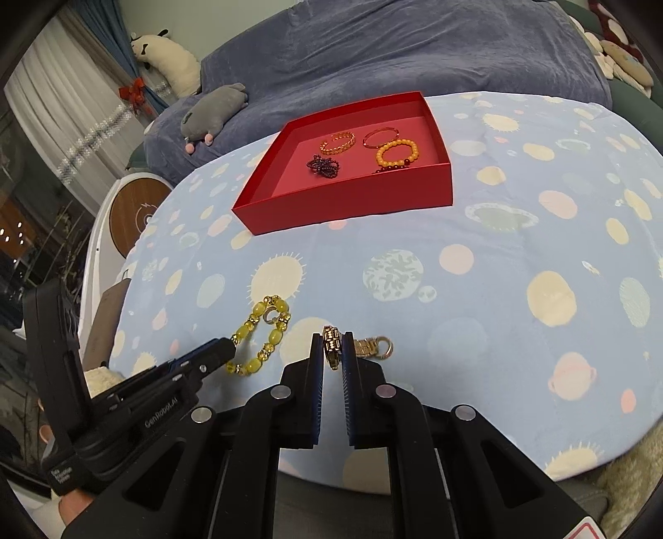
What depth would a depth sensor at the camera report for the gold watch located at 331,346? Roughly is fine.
15 cm
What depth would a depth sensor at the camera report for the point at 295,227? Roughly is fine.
29 cm
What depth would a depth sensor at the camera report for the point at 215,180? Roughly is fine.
50 cm
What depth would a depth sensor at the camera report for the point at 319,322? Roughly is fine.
21 cm
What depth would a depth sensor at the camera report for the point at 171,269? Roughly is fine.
36 cm
